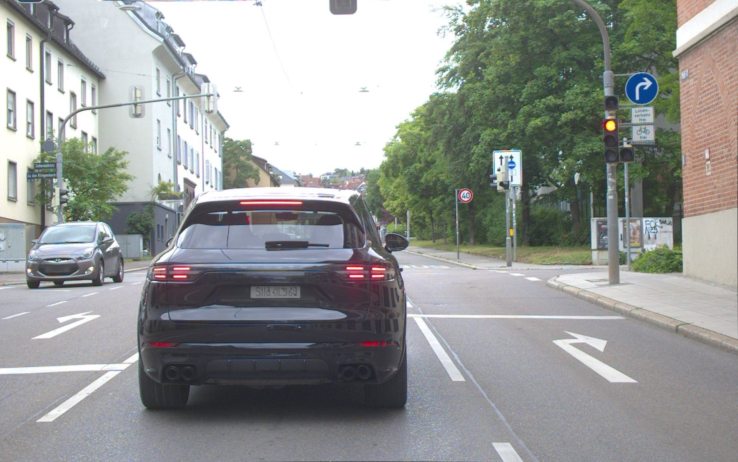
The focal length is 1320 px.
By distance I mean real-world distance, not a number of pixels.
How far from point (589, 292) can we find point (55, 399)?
14.2m

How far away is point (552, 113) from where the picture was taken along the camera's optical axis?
1835 inches

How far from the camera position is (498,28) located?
195 feet

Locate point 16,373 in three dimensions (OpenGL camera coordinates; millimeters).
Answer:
(-3326, -1383, -12512)

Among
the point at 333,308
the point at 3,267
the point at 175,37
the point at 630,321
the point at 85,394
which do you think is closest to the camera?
the point at 333,308

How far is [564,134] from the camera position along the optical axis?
4655cm

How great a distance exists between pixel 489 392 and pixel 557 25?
1444 inches

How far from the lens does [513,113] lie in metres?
48.5

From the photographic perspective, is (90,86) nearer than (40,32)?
No

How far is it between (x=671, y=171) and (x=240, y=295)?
3906 centimetres

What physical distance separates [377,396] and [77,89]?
57445 mm

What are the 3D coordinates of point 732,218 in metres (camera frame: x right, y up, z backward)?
(6.14, 0.13, -22.12)

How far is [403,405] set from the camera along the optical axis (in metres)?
9.63

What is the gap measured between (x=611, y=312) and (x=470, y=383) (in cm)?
896

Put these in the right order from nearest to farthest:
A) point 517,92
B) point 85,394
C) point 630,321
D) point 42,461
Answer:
point 42,461 → point 85,394 → point 630,321 → point 517,92

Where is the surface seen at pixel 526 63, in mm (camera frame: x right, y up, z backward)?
(5806, 5851, -47767)

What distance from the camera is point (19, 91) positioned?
176 feet

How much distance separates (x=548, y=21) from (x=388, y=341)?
1567 inches

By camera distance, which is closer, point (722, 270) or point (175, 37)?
point (722, 270)

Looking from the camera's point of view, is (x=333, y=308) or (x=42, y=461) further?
(x=333, y=308)

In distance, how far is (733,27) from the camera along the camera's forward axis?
21.8 m

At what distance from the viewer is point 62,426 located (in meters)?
9.28

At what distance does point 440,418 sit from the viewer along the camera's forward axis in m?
9.60
